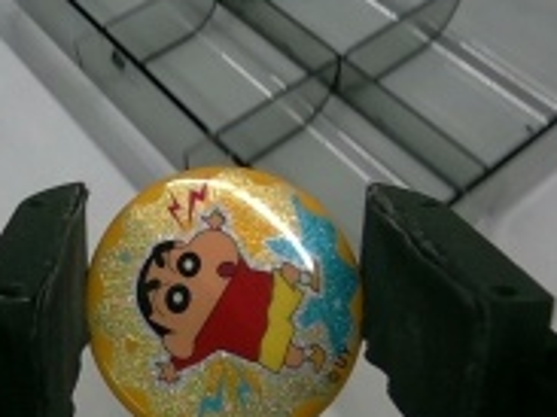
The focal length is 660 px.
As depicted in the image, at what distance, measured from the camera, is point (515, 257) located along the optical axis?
204 millimetres

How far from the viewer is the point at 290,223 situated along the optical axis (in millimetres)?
91

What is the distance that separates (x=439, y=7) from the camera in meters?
0.23

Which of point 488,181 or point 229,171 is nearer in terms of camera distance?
point 229,171

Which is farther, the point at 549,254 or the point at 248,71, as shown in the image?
the point at 248,71

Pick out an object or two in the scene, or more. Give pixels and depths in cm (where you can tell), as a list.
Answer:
- round yellow glitter badge [223, 308]: 8.6 cm
- box [315, 22]

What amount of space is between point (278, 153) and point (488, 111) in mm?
72

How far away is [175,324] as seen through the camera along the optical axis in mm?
85

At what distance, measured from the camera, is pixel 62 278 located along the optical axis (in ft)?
0.25

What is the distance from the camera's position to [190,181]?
0.303 ft

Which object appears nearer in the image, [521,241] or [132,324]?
[132,324]

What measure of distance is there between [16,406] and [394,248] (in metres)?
0.05

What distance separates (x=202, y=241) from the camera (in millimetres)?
89

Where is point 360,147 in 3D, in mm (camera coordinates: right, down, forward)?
(25, -20, 218)

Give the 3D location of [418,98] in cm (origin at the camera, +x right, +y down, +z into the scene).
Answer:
(4.6, -3.7, 23.3)

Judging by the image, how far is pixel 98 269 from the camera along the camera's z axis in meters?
0.09

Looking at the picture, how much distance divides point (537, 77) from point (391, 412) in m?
0.13

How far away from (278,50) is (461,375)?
0.585 feet
